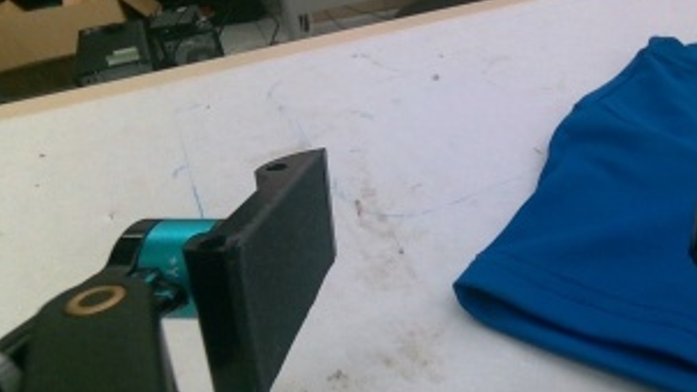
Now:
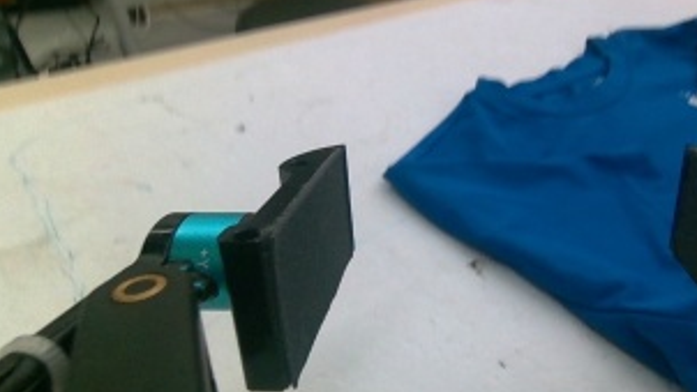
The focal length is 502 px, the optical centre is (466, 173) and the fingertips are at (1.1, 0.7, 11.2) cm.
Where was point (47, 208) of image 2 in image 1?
[299, 127]
